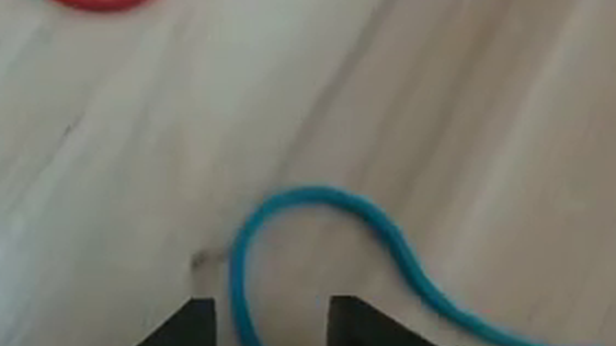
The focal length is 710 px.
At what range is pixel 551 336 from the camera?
0.424ft

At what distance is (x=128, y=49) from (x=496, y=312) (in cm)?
7.9

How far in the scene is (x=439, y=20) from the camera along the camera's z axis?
0.467 ft

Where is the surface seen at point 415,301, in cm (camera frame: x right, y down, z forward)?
(1.8, 2.2, 12.4)

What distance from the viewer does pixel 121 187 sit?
11.5 centimetres

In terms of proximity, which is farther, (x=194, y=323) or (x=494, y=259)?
(x=494, y=259)

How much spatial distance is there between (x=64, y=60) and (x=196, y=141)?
0.087ft

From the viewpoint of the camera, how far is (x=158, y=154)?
0.12 metres

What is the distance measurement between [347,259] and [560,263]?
4.0 centimetres

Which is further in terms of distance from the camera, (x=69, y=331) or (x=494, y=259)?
(x=494, y=259)

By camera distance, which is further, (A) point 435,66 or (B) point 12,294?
(A) point 435,66

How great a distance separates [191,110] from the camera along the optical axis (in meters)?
0.12

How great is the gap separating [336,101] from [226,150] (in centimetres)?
2.3

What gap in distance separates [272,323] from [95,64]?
0.05 metres

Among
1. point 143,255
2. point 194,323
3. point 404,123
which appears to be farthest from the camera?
point 404,123

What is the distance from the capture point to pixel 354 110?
0.13m

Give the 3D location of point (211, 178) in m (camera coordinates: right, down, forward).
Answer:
(-0.017, 0.001, 0.120)

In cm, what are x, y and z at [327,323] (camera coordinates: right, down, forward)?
(0.3, 2.4, 11.4)

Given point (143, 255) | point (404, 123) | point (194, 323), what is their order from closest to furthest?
point (194, 323) → point (143, 255) → point (404, 123)

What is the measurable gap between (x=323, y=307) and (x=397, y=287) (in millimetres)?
14

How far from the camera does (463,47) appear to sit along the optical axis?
0.466 ft

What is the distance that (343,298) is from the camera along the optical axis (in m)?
0.11

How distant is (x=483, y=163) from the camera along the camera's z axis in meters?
0.14
